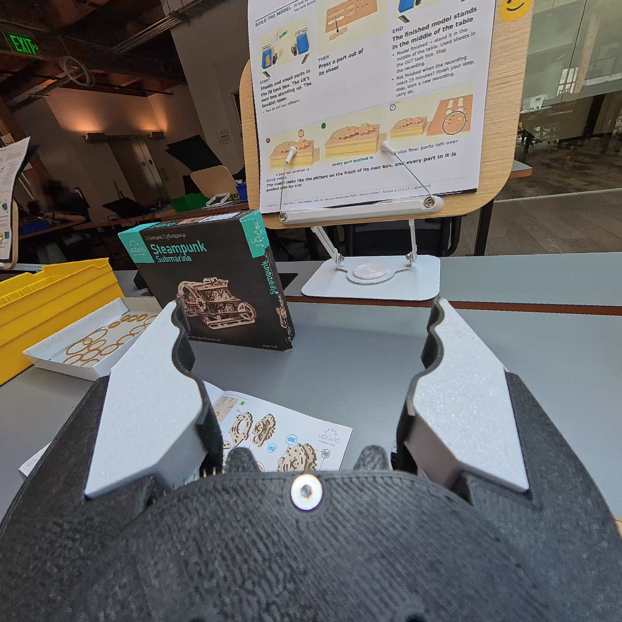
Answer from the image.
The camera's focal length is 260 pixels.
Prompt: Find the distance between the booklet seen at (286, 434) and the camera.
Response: From the viewpoint of this photo, the booklet seen at (286, 434) is 236mm away.

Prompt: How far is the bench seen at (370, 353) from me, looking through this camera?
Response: The depth of the bench seen at (370, 353) is 307mm.

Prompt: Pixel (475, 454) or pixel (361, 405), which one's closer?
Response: Looking at pixel (361, 405) and pixel (475, 454), the camera sits closer to pixel (475, 454).

